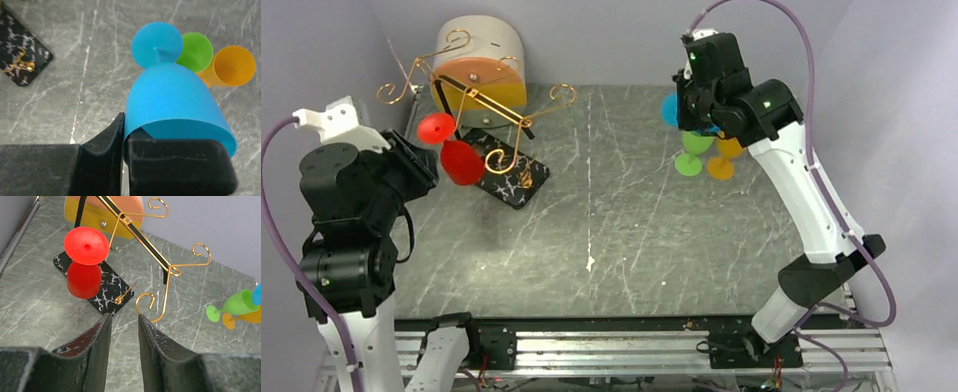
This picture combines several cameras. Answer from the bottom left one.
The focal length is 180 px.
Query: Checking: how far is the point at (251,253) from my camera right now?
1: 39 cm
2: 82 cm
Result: 2
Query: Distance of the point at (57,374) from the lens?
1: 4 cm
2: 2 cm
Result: 1
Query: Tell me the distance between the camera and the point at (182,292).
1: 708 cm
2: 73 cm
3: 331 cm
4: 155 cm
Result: 2
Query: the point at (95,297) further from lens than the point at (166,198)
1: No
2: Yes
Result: 1
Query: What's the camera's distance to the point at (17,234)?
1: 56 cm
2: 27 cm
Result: 1
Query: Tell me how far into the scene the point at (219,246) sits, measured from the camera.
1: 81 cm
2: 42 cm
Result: 1
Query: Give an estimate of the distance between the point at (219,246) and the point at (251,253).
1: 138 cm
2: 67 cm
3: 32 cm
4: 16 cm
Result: 4
